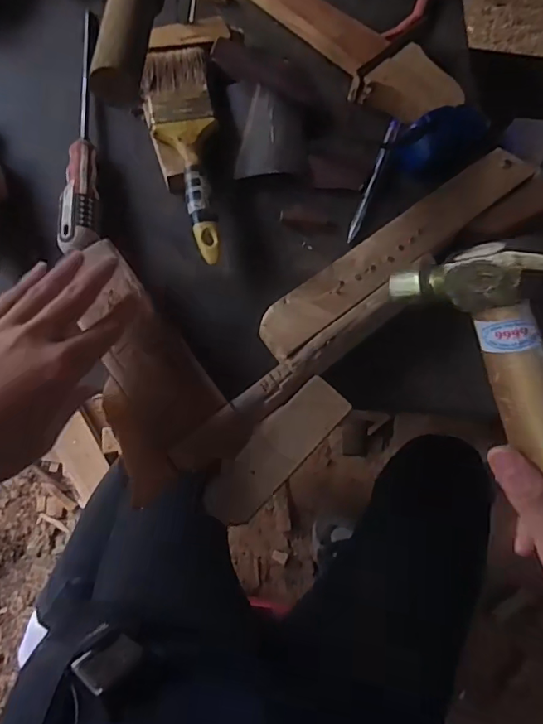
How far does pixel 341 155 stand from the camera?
18.52 inches

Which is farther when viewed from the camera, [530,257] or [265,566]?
[265,566]

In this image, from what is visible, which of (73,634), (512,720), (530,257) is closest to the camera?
(530,257)

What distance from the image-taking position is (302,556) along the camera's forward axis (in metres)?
1.187

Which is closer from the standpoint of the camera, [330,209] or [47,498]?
[330,209]

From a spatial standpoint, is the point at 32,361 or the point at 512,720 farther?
the point at 512,720

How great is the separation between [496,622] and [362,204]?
108.4cm

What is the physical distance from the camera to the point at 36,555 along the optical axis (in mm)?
1187

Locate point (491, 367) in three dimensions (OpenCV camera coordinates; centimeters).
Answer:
(12.2, 0.2, 29.6)

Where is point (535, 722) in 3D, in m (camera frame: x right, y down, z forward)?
(0.530, 0.725, 1.128)

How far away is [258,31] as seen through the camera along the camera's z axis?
1.717 feet

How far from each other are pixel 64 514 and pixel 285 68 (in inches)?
43.04

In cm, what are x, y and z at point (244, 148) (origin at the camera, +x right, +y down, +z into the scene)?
(-2.5, -19.7, 45.5)

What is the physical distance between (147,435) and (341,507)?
36.25 inches

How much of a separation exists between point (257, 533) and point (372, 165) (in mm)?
914

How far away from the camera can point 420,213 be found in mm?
421

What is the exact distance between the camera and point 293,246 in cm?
45.0

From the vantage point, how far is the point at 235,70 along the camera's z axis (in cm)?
46.5

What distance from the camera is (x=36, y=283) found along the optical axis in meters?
0.320

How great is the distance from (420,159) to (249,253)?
0.556 feet

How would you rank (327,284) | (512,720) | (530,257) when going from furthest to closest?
(512,720) > (327,284) > (530,257)

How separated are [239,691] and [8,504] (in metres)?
0.929

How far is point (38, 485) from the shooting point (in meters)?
1.212
